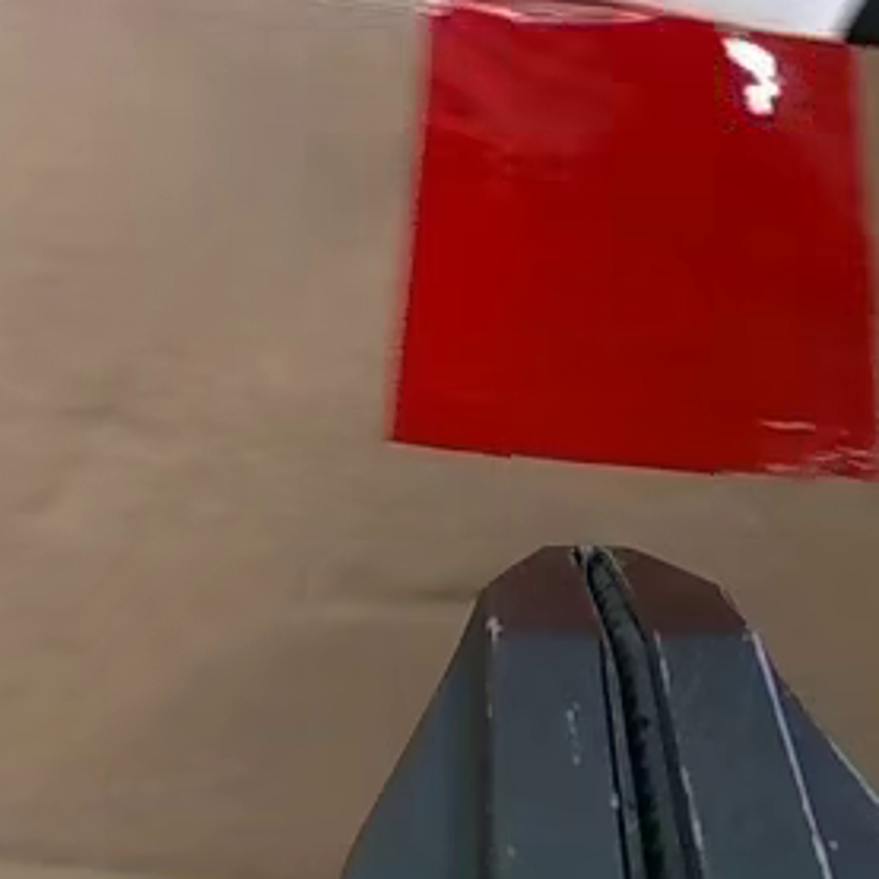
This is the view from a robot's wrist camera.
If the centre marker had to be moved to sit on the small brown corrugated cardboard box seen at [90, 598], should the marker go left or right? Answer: Left
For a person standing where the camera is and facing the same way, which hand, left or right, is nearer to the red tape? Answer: Right
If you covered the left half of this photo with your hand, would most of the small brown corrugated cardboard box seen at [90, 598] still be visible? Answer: No
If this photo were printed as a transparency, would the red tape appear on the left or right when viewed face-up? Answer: Right
